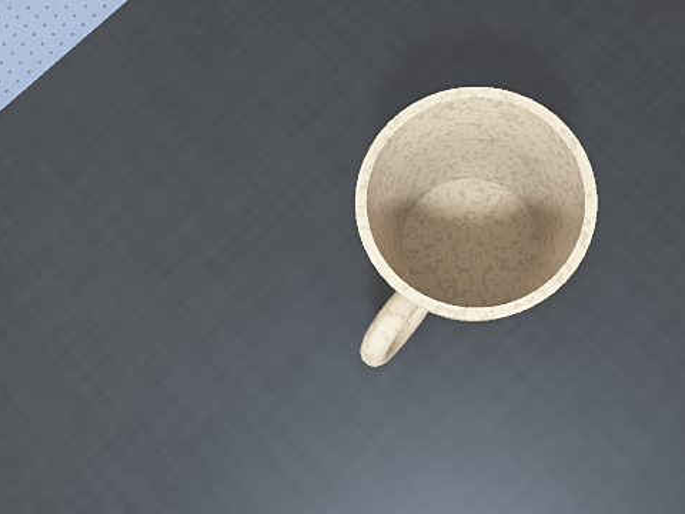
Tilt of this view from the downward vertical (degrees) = 14
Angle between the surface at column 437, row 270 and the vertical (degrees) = 90
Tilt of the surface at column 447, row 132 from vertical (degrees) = 5
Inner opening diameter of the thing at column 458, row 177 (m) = 0.075
